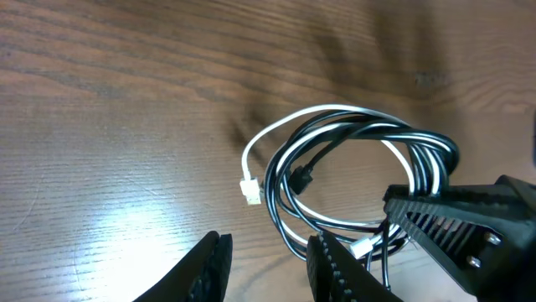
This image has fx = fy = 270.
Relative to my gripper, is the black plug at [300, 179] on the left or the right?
From what I can see, right.
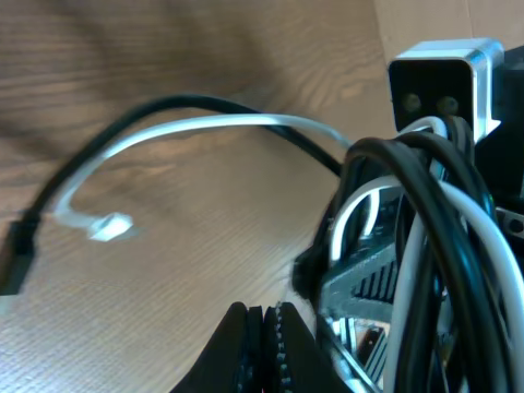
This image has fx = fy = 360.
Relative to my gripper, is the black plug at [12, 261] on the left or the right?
From what I can see, left.
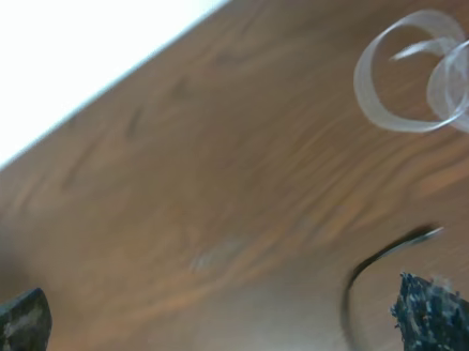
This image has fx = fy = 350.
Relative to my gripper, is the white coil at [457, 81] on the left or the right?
From what I can see, right.
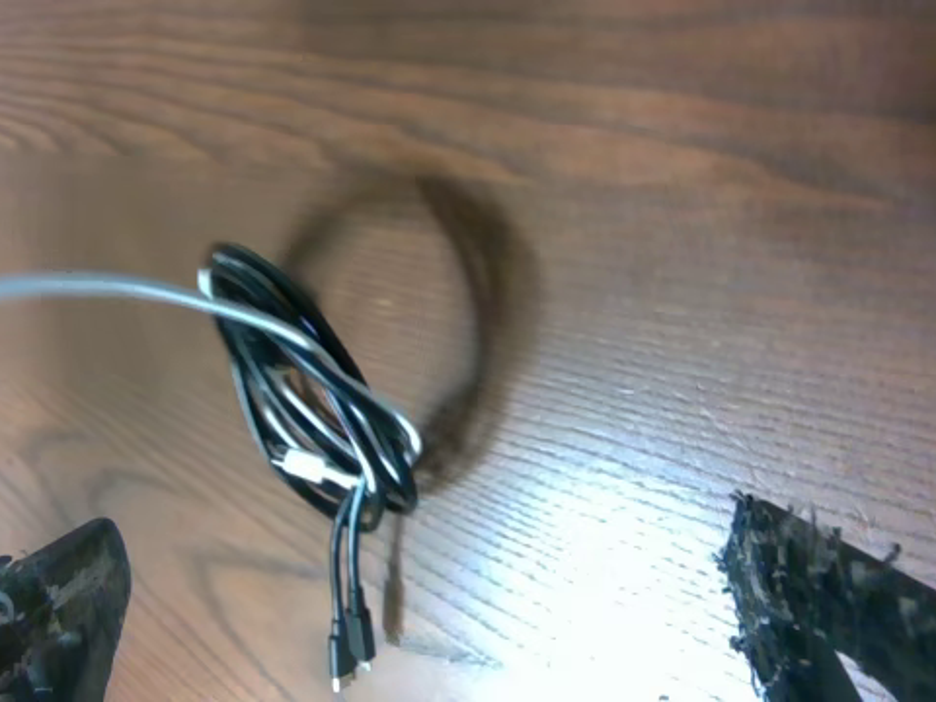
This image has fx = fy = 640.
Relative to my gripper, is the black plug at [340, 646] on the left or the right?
From what I can see, left.
